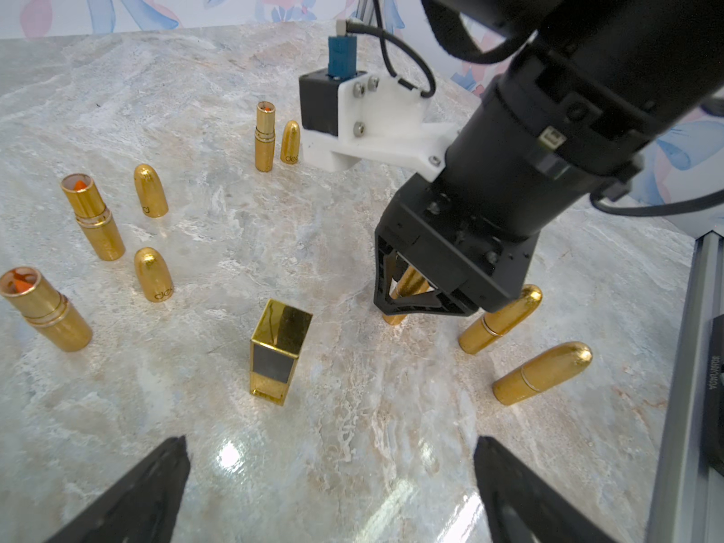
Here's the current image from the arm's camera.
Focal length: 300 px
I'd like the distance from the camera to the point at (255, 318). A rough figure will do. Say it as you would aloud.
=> two hundred sixteen millimetres
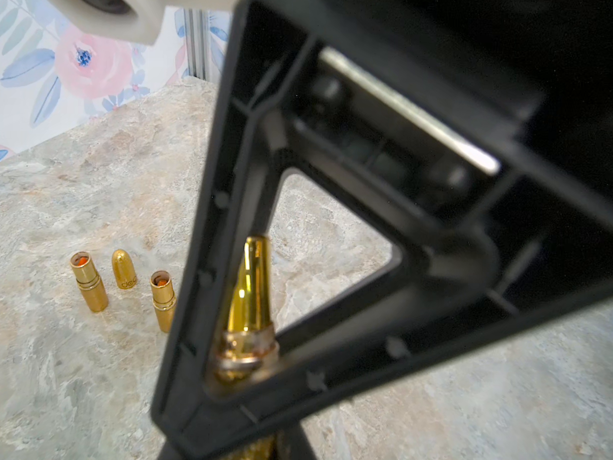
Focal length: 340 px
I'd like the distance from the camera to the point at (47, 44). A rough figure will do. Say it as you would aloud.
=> four hundred twenty-one millimetres
